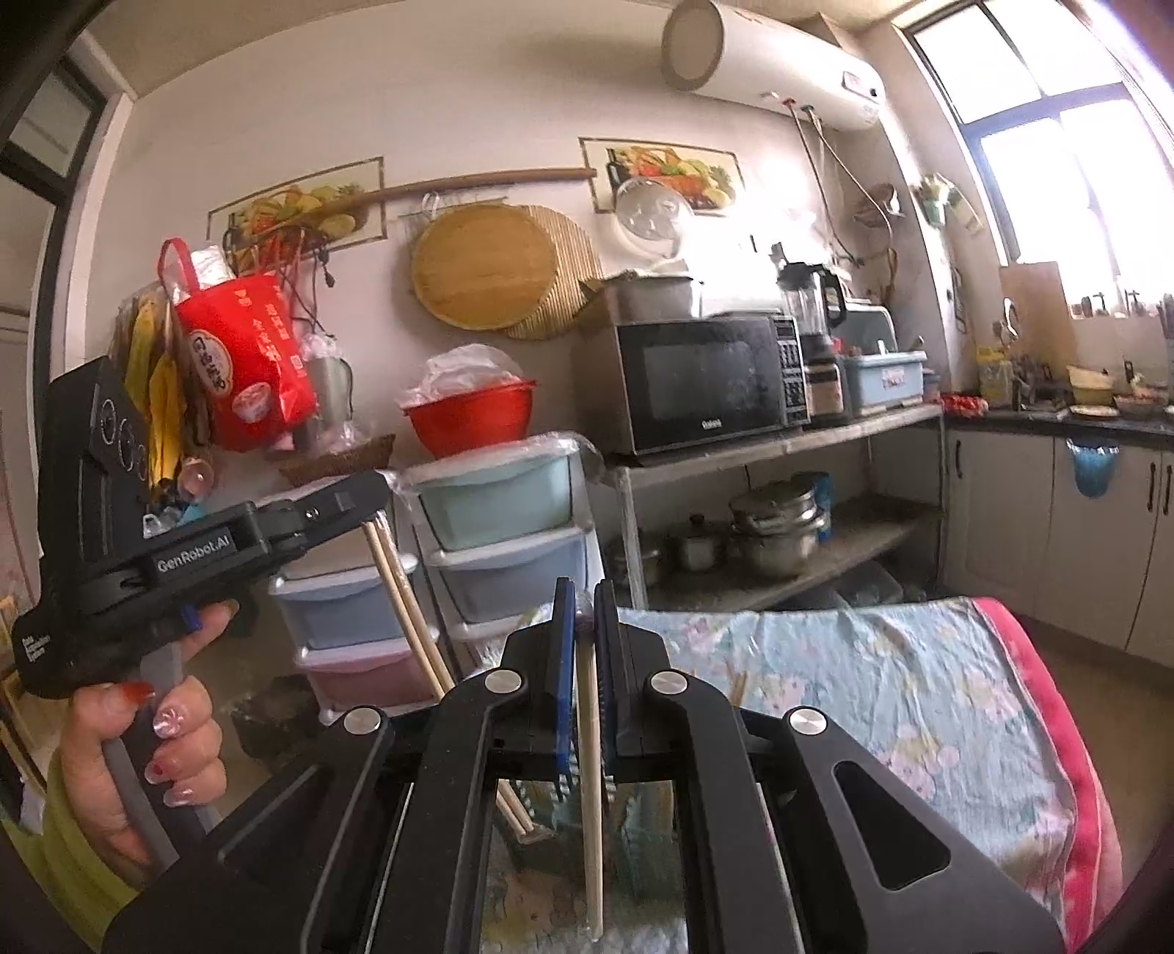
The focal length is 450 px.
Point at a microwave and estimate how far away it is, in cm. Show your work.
Pixel: (654, 385)
Opposite edges: (674, 320), (685, 447)
Span in pixels = √((685 − 674)² + (447 − 320)²) = 127 px
Physical span ≈ 25.7 cm
Distance = focal length × physical span ÷ span in pixels = 450 × 25.7 ÷ 127 = 91.1 cm
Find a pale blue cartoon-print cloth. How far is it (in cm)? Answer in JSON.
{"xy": [923, 684], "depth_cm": 36.5}
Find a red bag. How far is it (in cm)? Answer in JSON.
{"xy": [258, 389], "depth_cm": 77.7}
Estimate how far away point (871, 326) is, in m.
1.201
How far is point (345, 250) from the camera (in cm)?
95.4
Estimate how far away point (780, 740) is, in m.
0.065
